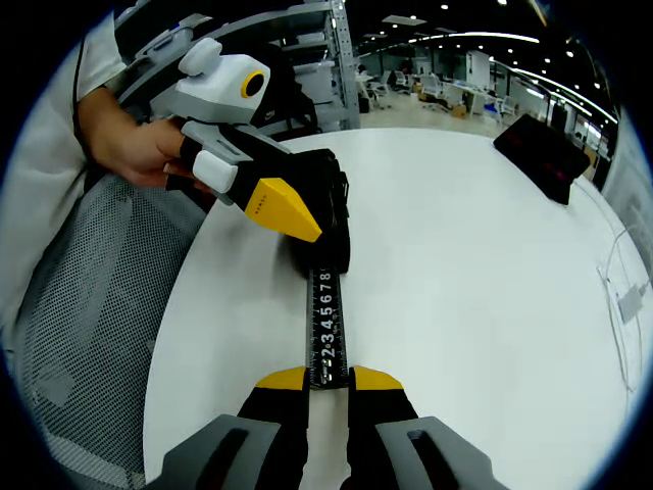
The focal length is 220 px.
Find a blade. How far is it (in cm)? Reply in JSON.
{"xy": [327, 317], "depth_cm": 13.3}
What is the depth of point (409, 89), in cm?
342.9
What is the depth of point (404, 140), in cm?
36.0
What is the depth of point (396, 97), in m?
3.339
